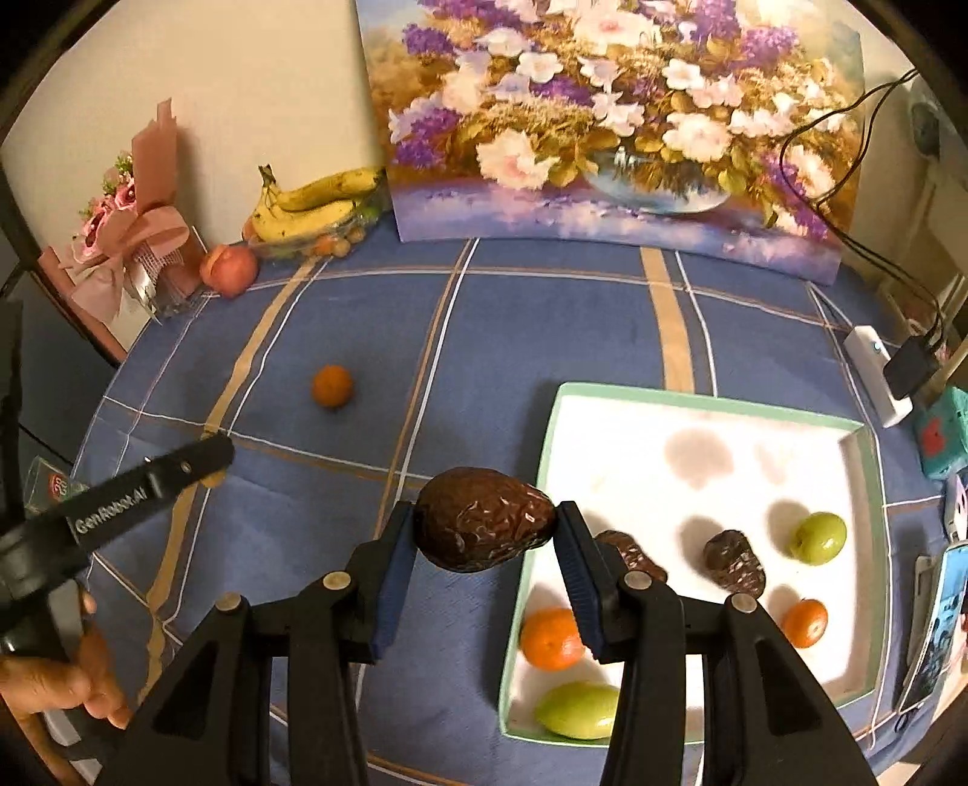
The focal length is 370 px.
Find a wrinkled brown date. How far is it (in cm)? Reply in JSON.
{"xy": [475, 519], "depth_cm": 10.1}
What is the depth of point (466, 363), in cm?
30.7
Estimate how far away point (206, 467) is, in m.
0.139
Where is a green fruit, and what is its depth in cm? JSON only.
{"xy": [579, 710], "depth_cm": 14.3}
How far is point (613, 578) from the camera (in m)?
0.075
